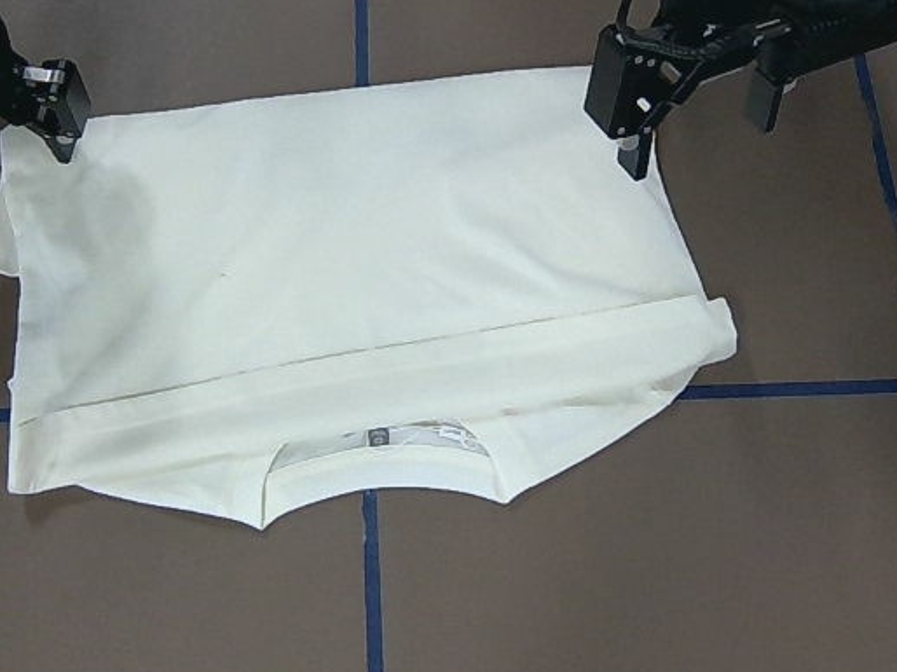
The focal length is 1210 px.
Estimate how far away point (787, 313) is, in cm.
87.9
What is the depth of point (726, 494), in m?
0.816
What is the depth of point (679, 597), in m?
0.787
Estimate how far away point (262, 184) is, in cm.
87.8
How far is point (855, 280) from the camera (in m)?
0.887
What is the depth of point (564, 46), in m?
0.965
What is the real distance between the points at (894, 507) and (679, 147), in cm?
30.3
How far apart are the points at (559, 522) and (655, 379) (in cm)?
11.9
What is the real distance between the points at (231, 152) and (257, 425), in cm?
20.8
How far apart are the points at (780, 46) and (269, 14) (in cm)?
51.8
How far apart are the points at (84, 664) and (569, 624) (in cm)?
30.8
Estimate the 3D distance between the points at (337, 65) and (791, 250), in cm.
37.5
